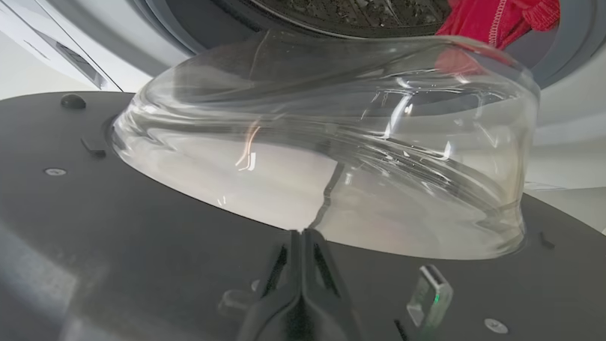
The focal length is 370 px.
For this image, is point (102, 7) less than 0.1 m away from the camera?
(1) Yes
(2) No
(2) No
Depth estimate for point (177, 28), please.
(1) 0.54 m
(2) 1.10 m
(3) 0.26 m
(3) 0.26 m
Is the distance from the camera to point (217, 10) greater than the distance to point (583, 91)?
(1) No
(2) Yes
(2) Yes
Kindly provide the distance between point (583, 91) and point (217, 10).
(1) 0.46 m
(2) 0.29 m
(3) 0.19 m
(2) 0.29 m
What is the depth value of point (150, 6)?
(1) 0.05 m
(2) 0.08 m
(3) 0.14 m
(4) 0.24 m
(4) 0.24 m
What's the as-the-crow-flies distance from point (150, 6) to point (165, 50)?
(1) 0.36 m
(2) 0.08 m
(3) 0.17 m
(4) 0.74 m
(2) 0.08 m
I want to know how far point (165, 50) is from the camera.
(1) 0.32 m
(2) 0.22 m
(1) 0.32 m
